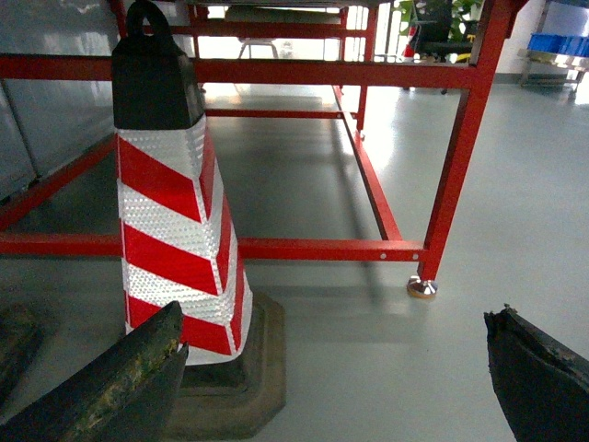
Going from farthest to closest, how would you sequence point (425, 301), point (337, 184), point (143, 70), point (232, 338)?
point (337, 184)
point (425, 301)
point (232, 338)
point (143, 70)

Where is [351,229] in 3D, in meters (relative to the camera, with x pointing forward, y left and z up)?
(1.204, -0.163, -0.004)

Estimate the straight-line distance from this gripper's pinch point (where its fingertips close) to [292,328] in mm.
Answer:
754

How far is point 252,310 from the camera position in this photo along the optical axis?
0.839m

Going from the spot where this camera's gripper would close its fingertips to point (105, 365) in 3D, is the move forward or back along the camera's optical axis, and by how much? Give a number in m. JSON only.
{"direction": "back", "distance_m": 0.028}

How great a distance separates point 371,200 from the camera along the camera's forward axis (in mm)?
1149

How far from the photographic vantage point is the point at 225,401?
649mm

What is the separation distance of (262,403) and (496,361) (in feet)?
2.087

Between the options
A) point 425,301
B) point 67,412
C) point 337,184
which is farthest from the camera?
point 337,184

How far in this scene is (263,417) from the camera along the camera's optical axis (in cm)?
63.7

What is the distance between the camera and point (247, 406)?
64.7 cm

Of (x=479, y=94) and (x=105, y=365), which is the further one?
(x=479, y=94)

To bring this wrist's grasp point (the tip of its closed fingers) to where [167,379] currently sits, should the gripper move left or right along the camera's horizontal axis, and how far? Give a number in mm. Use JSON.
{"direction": "left", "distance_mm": 40}

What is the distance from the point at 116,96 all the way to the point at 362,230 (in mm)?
865

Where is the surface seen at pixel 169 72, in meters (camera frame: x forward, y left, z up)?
(0.465, 0.166, 0.198)

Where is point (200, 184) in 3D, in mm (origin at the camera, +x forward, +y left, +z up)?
(530, 145, 63)

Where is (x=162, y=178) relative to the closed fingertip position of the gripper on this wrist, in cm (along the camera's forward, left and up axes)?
(41.0, 20.2, 9.3)

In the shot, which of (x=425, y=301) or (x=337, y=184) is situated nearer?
(x=425, y=301)

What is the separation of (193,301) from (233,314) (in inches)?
3.30

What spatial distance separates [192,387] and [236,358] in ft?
0.296

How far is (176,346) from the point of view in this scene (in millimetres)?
87

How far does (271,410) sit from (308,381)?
0.093 m

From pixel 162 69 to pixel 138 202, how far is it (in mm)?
182

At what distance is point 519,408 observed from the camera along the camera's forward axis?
0.085 m

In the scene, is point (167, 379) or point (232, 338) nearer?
point (167, 379)

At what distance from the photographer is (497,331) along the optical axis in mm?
95

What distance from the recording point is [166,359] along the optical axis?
83 mm
